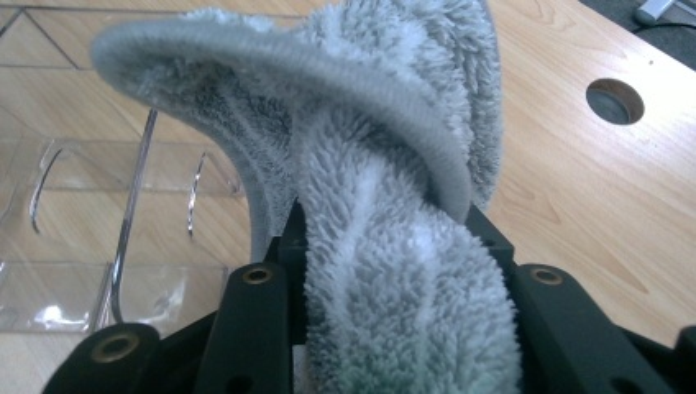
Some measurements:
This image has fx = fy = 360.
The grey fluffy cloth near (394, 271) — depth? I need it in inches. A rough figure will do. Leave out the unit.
3
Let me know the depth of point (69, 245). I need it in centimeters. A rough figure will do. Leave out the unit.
25
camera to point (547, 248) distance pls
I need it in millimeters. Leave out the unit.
259
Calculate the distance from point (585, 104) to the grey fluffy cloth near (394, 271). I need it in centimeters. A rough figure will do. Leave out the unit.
33
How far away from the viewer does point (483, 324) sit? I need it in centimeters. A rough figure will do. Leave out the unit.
6
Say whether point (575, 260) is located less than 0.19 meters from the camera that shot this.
nope
